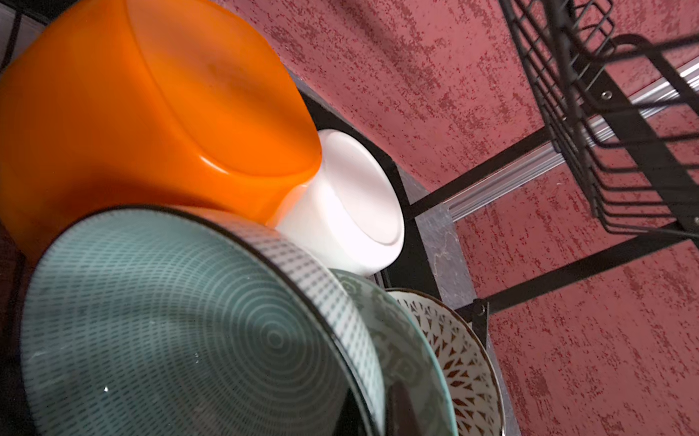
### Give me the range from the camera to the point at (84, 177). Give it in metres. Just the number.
0.109

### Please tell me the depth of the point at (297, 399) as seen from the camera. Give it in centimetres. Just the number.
12.8

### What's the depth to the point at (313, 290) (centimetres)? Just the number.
7.2

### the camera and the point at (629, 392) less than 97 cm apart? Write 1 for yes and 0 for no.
1

